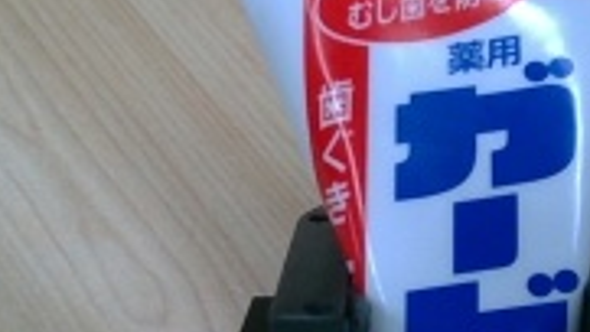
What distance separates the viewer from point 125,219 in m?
0.168

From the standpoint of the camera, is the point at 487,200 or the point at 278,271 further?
the point at 278,271

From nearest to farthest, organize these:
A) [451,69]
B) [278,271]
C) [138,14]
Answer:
[451,69]
[278,271]
[138,14]

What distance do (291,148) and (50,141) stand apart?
0.189 feet

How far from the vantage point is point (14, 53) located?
0.185m

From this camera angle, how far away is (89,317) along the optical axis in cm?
16.3

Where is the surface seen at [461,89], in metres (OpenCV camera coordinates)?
(0.017, -0.008, 0.072)

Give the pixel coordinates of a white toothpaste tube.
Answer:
(487, 187)

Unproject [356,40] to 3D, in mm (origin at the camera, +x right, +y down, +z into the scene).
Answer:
(7, -13, 73)

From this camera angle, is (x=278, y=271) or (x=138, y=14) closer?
(x=278, y=271)

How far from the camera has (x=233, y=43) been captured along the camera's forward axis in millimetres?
174

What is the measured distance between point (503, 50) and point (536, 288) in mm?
26

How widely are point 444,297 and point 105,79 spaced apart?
124 millimetres

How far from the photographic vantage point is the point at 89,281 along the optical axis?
0.543ft

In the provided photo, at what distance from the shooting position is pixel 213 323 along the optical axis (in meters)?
0.158

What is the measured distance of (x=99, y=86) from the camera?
0.178 metres

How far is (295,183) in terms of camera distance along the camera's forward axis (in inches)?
6.39

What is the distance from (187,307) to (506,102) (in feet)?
0.348
